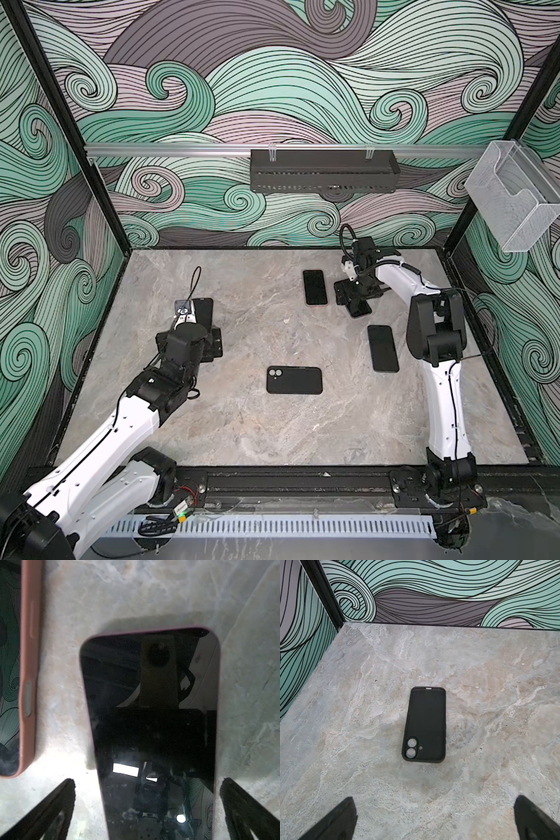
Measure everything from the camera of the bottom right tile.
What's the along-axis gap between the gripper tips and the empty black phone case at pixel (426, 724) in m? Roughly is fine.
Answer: 0.20 metres
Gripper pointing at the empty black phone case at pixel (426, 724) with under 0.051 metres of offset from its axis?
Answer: no
